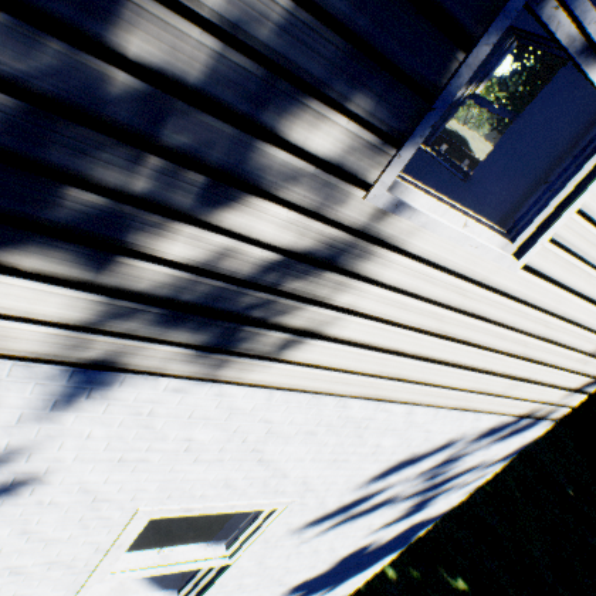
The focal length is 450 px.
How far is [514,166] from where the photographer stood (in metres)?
4.30

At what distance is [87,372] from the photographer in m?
1.63

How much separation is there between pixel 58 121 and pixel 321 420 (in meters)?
1.88

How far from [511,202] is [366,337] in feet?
9.77

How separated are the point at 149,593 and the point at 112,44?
3.88m

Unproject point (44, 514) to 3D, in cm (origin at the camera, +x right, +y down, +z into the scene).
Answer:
(-113, 96, 212)

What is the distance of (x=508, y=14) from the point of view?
48.9 inches

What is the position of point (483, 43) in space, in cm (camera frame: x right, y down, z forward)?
(54, -75, 127)

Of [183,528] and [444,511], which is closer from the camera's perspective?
[444,511]

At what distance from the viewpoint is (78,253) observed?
4.27ft

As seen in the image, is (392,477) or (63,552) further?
(392,477)

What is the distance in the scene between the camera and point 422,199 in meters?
1.68

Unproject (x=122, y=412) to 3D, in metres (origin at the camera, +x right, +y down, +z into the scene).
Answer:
(-0.69, 0.44, 1.84)

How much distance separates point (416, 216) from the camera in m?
1.66

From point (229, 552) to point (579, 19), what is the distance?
3.50m

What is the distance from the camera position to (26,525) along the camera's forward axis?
2126mm

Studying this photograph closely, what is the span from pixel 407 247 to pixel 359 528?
2.89 meters

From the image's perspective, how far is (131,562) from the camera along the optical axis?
294 centimetres

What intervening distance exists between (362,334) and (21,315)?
1.31 meters

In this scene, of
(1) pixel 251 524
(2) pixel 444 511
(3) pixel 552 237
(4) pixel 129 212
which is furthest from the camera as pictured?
(2) pixel 444 511

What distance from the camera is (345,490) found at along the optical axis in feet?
10.4

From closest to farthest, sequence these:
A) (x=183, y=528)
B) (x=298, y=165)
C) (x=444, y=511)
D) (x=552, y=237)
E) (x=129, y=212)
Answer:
(x=129, y=212)
(x=298, y=165)
(x=552, y=237)
(x=444, y=511)
(x=183, y=528)

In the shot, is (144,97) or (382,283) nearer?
(144,97)
